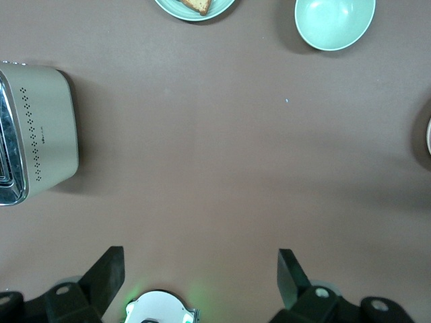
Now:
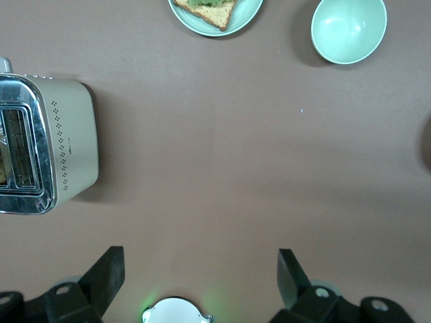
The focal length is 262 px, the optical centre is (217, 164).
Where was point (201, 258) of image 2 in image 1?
[185, 251]
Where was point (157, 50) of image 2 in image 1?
[136, 35]
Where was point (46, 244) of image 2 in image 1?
[28, 236]
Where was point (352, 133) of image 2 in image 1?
[339, 124]
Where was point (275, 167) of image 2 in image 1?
[259, 159]
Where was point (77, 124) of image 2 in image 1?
[52, 113]
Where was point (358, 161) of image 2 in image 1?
[346, 154]
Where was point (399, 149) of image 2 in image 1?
[388, 141]
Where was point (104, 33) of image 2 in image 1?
[81, 18]
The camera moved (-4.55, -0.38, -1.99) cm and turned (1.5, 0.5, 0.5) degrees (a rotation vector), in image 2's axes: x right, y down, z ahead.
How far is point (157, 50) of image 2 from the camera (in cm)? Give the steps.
In image 1: (136, 35)
Lens distortion: small
With the camera's turn undone = (136, 35) rotated by (-1.5, -0.5, -0.5) degrees = (133, 44)
Disparity in x = 133 - 157 = -24 px
Pixels from centre = 133 - 217 = -84 px
Depth = (focal length * move right - pixels from centre * move ahead) / disparity = (262 * (-4.55) - (-84) * (-1.99)) / (-24) = (-1192.1 - 167.16) / (-24) = -1359.26 / (-24) = 56.6 cm
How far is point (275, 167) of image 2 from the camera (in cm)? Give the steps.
In image 1: (259, 159)
Lens distortion: small
With the camera's turn undone = (259, 159) rotated by (-1.5, -0.5, -0.5) degrees = (257, 166)
Disparity in x = 257 - 275 = -18 px
Pixels from centre = 257 - 217 = 40 px
Depth = (focal length * move right - pixels from centre * move ahead) / disparity = (262 * (-4.55) - 40 * (-1.99)) / (-18) = (-1192.1 - (-79.6)) / (-18) = -1112.5 / (-18) = 61.8 cm
